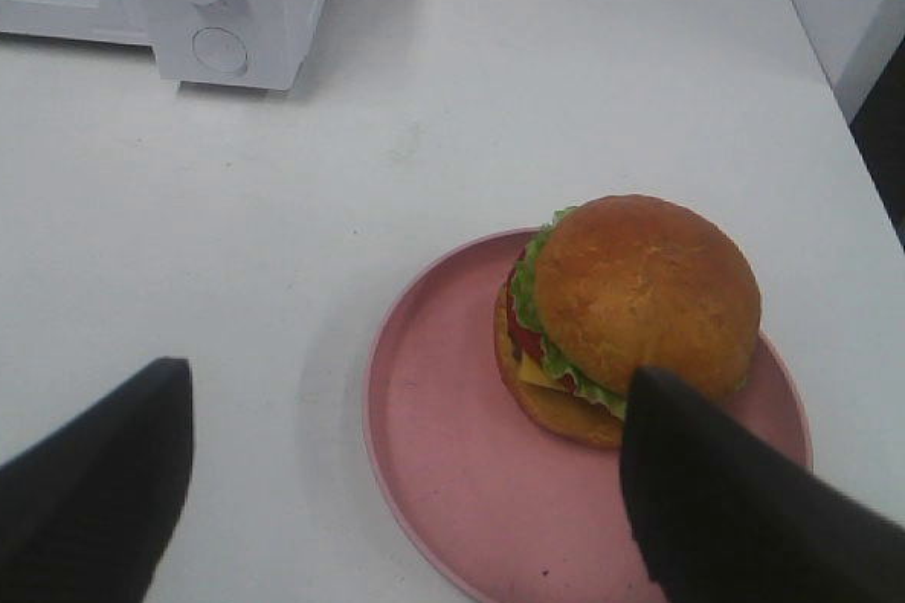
Query: Give the along-axis distance from the fingertip plane to the pink plate at (447, 460). (in inches) Format: JSON
Result: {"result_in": 7.2}
Query: To center the pink plate at (447, 460) on the gripper's axis, what sideways and vertical motion is required in inches? Format: JSON Use signs: + is right and down.
Result: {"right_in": 0.7, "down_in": 6.0}
Query: Measured only along the gripper's pointing direction, how far away from the fingertips is the burger at (631, 315) in inches? Format: JSON
Result: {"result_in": 6.3}
